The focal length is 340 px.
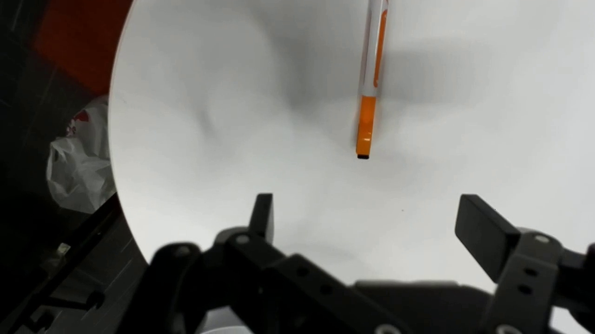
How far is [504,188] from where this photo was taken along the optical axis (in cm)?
28.0

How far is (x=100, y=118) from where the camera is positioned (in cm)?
96.5

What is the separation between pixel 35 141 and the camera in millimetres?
1253

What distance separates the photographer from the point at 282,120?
0.270 metres

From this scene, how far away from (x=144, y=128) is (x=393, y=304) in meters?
0.258

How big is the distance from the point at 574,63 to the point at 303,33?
7.18 inches

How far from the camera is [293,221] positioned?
32.0 centimetres

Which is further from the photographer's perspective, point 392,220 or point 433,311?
point 392,220

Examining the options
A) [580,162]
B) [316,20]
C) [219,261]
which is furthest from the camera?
[580,162]

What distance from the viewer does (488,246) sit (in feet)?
0.437

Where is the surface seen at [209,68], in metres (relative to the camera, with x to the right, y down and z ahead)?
(-0.067, -0.074, 0.254)

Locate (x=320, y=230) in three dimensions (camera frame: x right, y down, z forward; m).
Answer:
(0.019, 0.060, 0.323)

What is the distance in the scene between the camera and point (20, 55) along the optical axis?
3.543 ft

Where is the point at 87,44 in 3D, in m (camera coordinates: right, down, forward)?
(-0.654, -0.380, 1.050)

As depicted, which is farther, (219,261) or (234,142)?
(234,142)

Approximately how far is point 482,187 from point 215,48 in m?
0.238

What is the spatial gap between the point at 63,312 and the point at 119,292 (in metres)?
0.392

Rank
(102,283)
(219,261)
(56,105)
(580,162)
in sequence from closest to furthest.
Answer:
(219,261) < (580,162) < (56,105) < (102,283)

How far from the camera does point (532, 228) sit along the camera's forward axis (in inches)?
11.69

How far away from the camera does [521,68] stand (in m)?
0.233

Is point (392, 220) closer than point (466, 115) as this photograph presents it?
No

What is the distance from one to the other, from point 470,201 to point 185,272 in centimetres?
11.8

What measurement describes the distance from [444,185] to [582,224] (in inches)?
4.81
